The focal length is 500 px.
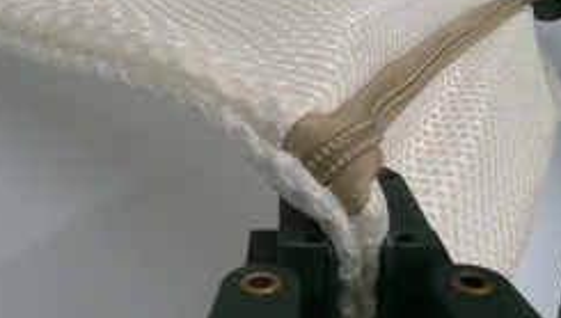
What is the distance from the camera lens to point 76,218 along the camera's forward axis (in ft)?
0.40

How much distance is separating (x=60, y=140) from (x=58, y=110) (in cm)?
1.1

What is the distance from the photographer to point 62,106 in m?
0.14

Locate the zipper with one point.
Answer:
(346, 147)

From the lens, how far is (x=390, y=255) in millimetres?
74

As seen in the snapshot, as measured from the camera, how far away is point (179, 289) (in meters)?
0.12

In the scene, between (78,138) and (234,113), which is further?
(78,138)

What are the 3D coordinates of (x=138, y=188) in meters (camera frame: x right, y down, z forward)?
(-0.039, 0.008, 0.136)

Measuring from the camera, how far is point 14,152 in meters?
0.13

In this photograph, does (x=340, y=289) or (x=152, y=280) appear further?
(x=152, y=280)

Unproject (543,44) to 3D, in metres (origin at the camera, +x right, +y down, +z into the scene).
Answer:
(0.200, -0.087, 0.377)

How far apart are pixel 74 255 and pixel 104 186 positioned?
0.82 inches

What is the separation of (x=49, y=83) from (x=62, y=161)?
0.077ft

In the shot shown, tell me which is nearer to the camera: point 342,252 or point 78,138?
point 342,252

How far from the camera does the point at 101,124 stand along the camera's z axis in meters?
0.14

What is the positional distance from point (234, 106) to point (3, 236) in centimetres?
6.6

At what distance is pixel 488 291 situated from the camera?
0.216 feet

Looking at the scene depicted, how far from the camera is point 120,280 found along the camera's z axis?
119 millimetres
